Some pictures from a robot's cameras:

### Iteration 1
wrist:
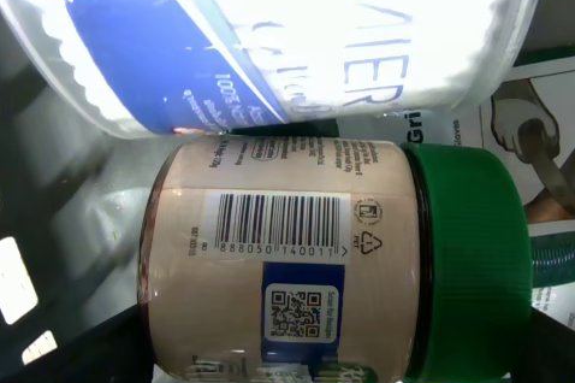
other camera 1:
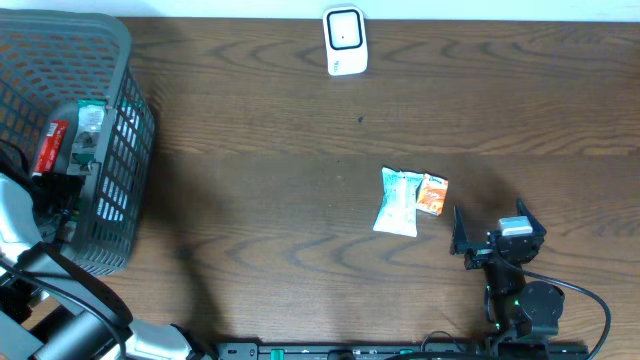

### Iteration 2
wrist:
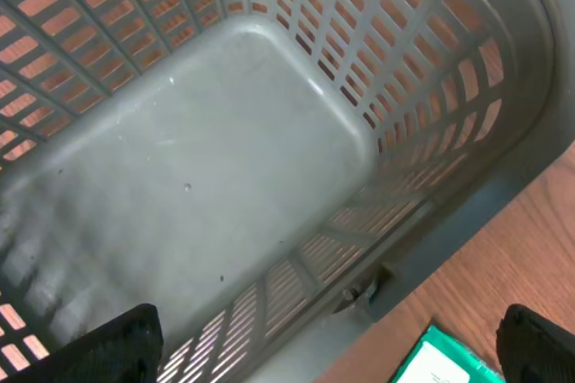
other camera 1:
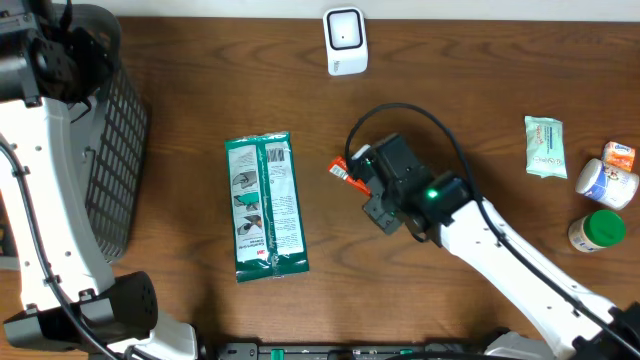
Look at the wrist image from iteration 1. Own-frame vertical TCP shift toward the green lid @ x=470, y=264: Up.
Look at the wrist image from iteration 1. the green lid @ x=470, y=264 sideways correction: Right: 3.0 cm.
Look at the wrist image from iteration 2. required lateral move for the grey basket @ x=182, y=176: Left.
